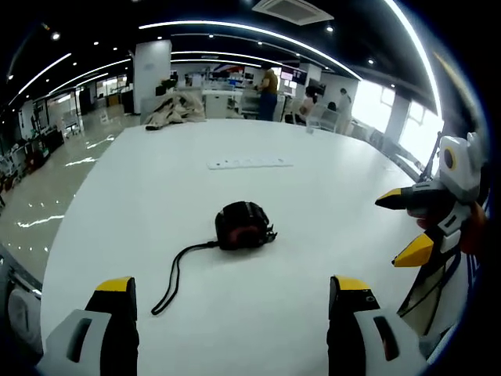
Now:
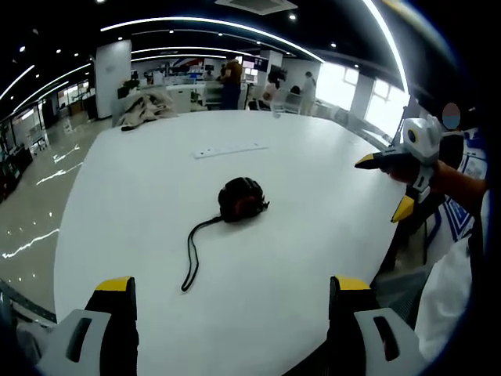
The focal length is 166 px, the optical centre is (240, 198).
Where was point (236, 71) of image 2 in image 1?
[272, 82]
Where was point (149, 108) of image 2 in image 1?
[177, 110]
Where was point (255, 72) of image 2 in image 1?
[294, 85]
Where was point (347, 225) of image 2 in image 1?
[365, 269]
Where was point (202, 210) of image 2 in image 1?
[200, 229]
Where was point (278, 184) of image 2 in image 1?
[295, 210]
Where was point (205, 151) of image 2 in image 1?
[222, 162]
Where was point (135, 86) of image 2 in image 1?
[172, 86]
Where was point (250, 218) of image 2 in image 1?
[251, 249]
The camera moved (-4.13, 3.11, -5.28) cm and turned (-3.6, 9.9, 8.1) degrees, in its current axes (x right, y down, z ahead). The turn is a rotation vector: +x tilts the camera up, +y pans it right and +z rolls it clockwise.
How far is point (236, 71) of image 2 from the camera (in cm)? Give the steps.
Match in image 1: (272, 82)
Lens distortion: too large to triangulate
Depth: about 231.1 cm
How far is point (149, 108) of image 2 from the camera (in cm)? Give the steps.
Match in image 1: (177, 110)
Lens distortion: too large to triangulate
Depth: about 79.5 cm
